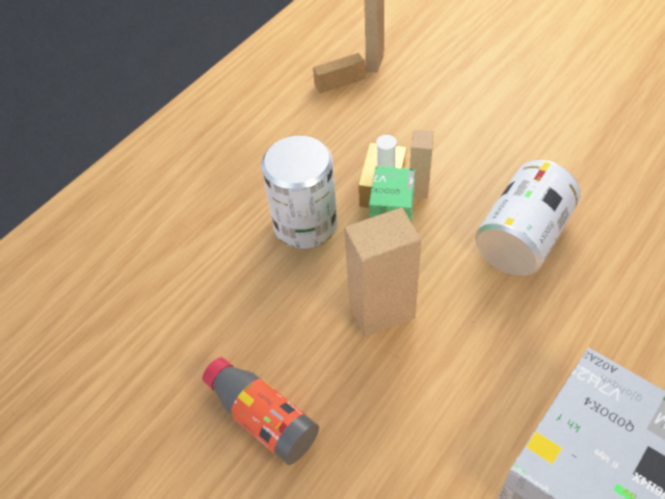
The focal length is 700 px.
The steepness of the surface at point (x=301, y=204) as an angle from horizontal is 90 deg.
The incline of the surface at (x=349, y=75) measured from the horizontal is 90 deg.
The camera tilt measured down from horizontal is 54 deg.
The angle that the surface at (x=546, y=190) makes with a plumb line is 78 deg.
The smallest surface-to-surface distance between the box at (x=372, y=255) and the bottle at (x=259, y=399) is 0.106 m.
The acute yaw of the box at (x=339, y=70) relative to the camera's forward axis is 72 deg.
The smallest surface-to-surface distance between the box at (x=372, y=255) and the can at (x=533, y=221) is 0.089 m.
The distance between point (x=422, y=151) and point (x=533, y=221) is 0.142 m.
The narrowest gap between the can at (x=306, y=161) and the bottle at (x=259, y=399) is 0.158 m.
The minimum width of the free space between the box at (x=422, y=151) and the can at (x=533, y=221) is 0.080 m.
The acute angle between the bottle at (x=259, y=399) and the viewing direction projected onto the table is 45 deg.
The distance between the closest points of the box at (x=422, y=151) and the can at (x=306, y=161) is 0.088 m.
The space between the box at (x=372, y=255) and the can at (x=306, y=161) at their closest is 0.085 m.
